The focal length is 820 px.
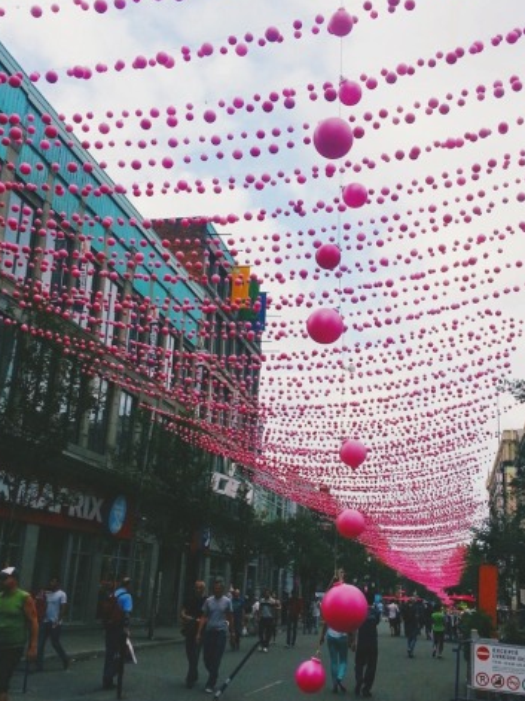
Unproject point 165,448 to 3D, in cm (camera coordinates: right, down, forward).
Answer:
(-340, 347, 2901)

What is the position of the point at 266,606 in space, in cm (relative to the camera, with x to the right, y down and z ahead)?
(13, 708, 2253)

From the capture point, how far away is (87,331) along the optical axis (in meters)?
22.2

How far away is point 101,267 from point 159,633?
14.6 m

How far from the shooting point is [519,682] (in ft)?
36.9

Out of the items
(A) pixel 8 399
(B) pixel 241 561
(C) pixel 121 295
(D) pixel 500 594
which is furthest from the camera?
(D) pixel 500 594

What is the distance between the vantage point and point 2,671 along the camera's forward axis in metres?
8.44

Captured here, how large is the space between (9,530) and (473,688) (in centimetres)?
1068

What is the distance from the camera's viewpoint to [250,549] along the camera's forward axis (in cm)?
4128

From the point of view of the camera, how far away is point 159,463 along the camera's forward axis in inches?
1143

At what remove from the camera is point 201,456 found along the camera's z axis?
30.4m

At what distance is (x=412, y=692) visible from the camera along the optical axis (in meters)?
14.9

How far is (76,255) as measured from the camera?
1258cm

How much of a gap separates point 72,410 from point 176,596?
71.6 feet

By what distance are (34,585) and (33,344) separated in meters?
10.3

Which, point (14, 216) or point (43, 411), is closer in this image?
point (43, 411)

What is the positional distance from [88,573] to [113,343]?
8328mm

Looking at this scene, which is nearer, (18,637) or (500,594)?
(18,637)

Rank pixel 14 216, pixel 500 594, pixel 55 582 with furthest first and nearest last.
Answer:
pixel 500 594 > pixel 14 216 > pixel 55 582

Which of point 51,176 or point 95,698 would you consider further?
point 51,176

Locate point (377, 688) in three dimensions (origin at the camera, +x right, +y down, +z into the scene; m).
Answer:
(2.18, 6.42, 15.37)

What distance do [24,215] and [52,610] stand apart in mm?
12141

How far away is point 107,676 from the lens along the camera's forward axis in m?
13.0
